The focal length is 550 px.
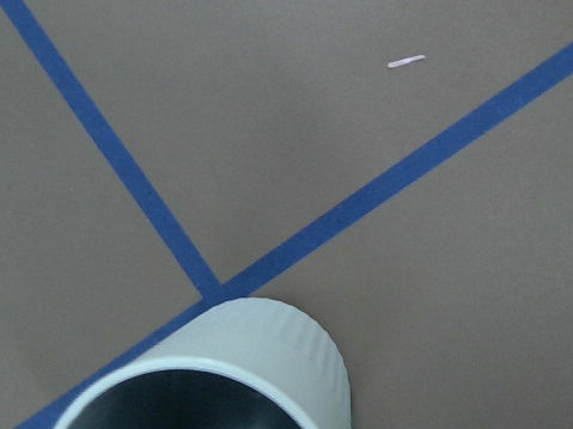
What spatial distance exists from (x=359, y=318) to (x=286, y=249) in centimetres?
4.0

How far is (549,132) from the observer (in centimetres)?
21.1

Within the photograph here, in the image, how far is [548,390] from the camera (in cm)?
21.6

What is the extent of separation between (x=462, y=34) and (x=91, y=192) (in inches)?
6.50

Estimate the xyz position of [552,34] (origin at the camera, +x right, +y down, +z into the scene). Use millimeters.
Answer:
(101, -69, 209)

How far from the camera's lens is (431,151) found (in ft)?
0.713

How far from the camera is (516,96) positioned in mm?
212

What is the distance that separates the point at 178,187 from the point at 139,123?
32mm

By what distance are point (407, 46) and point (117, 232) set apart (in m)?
0.142

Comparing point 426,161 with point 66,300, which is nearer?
point 426,161

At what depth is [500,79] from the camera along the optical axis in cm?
21.2

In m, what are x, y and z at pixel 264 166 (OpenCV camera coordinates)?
(-0.009, -0.020, 0.226)

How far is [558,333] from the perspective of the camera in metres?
0.214

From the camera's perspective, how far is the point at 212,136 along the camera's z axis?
0.748ft

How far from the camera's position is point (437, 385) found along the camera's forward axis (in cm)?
22.1

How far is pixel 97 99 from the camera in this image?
0.234 m

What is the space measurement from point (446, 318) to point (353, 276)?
0.040 m

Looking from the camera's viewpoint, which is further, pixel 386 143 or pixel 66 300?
pixel 66 300

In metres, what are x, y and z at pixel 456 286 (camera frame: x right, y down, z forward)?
(0.066, 0.028, 0.218)

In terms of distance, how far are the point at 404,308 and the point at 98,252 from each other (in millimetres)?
130
